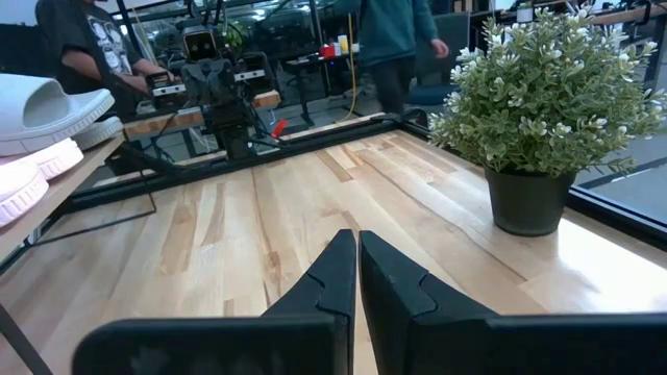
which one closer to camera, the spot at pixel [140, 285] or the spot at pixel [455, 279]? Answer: spot at pixel [455, 279]
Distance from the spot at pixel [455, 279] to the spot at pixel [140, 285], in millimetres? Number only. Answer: 360
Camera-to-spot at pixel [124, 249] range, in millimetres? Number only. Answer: 496
